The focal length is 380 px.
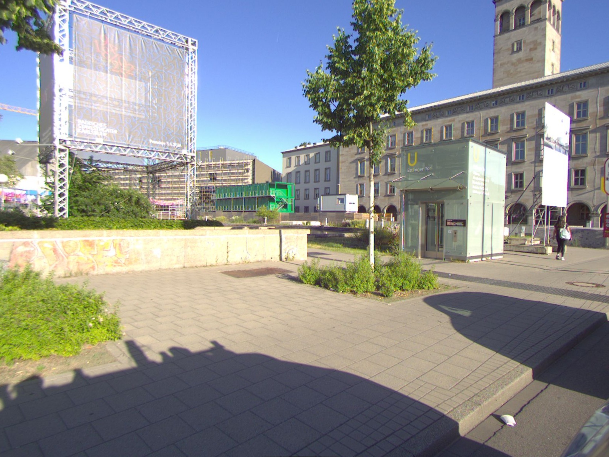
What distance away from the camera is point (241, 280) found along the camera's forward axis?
7903 mm

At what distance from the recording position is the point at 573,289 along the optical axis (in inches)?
317

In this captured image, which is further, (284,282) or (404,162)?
(404,162)

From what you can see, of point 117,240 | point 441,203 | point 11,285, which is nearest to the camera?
point 11,285

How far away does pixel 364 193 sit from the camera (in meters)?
73.7

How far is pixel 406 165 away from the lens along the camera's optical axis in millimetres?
15113

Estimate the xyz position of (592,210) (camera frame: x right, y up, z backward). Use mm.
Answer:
(37953, 2242, -49856)

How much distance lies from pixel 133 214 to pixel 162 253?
7.08 m

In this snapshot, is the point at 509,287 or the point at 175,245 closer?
the point at 509,287

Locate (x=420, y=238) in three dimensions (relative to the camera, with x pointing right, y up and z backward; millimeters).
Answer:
(4521, -382, -14666)

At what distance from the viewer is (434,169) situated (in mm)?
14187

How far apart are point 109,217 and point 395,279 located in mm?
10580

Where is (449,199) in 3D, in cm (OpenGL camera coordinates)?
(530, 101, -1378)

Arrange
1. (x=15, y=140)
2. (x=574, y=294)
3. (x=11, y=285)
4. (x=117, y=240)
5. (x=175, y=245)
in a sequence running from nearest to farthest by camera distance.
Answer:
(x=11, y=285) → (x=574, y=294) → (x=117, y=240) → (x=175, y=245) → (x=15, y=140)

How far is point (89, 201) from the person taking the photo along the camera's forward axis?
47.0 ft

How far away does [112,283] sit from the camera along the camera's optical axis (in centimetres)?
713

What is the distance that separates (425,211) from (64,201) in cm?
1346

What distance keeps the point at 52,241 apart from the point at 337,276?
575cm

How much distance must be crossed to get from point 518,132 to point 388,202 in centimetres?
2370

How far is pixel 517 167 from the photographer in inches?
2097

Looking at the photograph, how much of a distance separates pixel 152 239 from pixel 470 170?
10.6 metres

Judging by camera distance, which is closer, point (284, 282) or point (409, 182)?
point (284, 282)

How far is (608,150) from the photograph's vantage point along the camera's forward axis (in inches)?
1799
